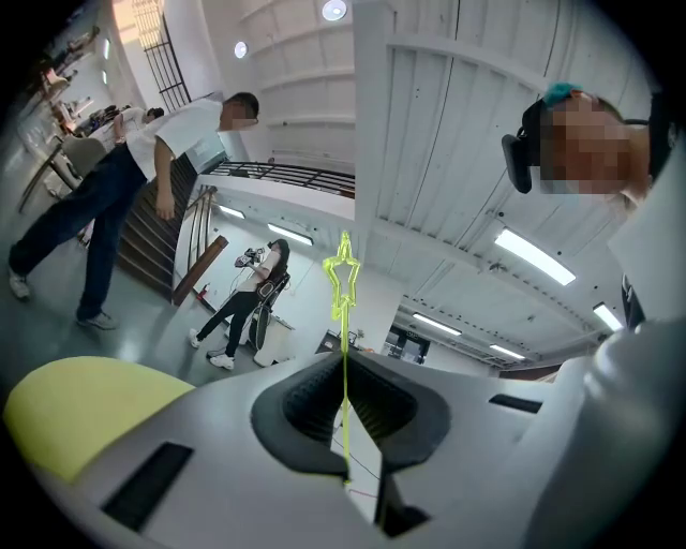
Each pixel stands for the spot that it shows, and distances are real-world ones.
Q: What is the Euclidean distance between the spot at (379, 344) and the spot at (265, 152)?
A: 7.71 m
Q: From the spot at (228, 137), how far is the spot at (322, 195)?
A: 5.70 m
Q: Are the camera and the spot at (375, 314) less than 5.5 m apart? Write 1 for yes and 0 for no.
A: 1
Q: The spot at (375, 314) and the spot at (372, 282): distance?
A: 0.63 m
